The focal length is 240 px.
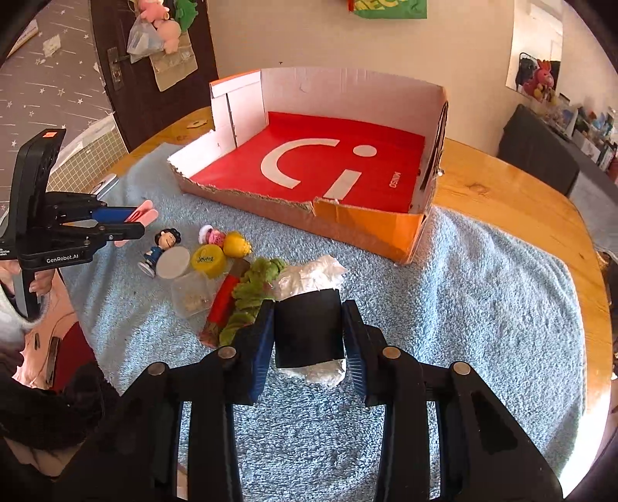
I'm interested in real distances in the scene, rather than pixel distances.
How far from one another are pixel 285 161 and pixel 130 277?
228 millimetres

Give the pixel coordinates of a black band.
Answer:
(309,328)

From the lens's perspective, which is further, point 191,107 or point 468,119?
point 191,107

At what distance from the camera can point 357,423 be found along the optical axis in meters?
0.11

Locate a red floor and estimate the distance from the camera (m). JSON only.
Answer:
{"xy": [380, 183], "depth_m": 0.245}

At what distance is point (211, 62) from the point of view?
1.17 m

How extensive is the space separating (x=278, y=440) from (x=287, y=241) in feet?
0.52

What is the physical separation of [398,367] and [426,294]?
109 mm

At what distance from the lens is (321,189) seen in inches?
9.59

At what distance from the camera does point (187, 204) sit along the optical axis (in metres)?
0.25

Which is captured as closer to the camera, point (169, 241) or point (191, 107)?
point (169, 241)

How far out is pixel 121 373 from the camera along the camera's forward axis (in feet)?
0.42

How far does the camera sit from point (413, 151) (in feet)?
0.94

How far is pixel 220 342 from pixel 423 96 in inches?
13.13

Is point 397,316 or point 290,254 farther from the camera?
point 290,254

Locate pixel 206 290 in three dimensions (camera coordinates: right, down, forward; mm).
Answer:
(-76, 33, 165)

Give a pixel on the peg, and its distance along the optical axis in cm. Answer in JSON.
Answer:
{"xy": [145, 212], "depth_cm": 20.9}

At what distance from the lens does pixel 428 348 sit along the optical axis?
135 millimetres

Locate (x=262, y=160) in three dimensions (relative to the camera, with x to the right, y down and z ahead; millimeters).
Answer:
(-58, -111, 293)

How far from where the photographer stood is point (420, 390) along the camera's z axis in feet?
0.18
